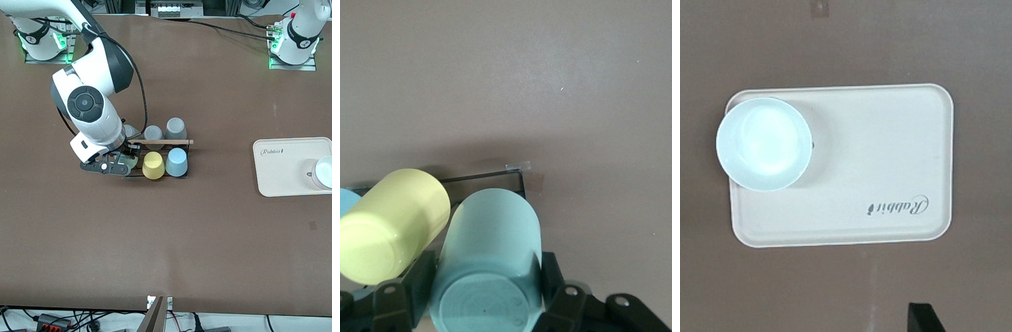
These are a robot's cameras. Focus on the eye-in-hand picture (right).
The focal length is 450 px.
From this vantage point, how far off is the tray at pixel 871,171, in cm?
~63.1 centimetres
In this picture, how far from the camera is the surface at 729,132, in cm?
~56.1 centimetres
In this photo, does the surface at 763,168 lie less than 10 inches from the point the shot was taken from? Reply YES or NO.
NO
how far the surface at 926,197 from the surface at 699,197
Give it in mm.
~316 millimetres
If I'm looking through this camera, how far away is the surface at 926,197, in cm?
~64.7 centimetres
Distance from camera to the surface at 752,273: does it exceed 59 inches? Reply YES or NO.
NO
